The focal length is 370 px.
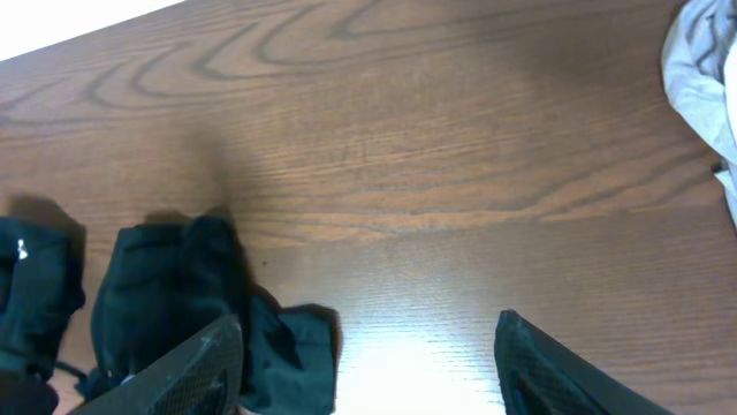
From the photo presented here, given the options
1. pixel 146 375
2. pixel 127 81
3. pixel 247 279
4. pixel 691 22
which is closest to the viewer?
pixel 146 375

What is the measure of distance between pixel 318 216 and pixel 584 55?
0.316m

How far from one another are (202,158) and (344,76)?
0.212m

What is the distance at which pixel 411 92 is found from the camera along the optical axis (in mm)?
407

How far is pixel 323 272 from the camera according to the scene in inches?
16.45

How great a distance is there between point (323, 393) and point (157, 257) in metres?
0.243

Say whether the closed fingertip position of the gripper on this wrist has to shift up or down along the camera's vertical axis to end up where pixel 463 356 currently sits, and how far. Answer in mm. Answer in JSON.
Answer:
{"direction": "down", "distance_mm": 114}

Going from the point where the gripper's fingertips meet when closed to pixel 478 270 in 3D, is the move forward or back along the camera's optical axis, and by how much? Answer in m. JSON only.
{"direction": "forward", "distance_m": 0.275}

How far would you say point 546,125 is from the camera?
14.33 inches

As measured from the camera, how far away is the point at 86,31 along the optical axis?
0.564 metres

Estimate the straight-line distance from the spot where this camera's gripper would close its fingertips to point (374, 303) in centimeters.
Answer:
31.0

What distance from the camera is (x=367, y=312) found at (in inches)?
15.68

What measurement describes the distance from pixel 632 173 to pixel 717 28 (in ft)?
0.436

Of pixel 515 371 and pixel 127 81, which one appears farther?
pixel 127 81

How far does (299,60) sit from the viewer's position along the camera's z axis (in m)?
0.451

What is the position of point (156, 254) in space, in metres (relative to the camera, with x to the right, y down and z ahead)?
(-0.243, 0.056, 0.432)

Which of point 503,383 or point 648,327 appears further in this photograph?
point 648,327

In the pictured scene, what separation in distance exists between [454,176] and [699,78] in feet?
0.715

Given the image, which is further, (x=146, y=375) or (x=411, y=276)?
(x=411, y=276)

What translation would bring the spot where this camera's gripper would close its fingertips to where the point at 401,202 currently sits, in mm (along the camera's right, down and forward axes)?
(39, -39, 304)

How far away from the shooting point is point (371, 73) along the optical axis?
0.423 meters

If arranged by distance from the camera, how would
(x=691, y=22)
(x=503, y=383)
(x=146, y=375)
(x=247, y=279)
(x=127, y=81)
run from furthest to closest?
(x=127, y=81) → (x=247, y=279) → (x=691, y=22) → (x=503, y=383) → (x=146, y=375)

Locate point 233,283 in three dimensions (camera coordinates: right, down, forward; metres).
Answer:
(-0.149, 0.087, 0.421)

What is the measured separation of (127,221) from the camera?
0.507 m

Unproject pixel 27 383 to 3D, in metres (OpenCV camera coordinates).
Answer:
(-0.219, 0.115, 0.241)

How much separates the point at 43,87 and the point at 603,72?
0.772 metres

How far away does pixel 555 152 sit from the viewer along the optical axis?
35.9 centimetres
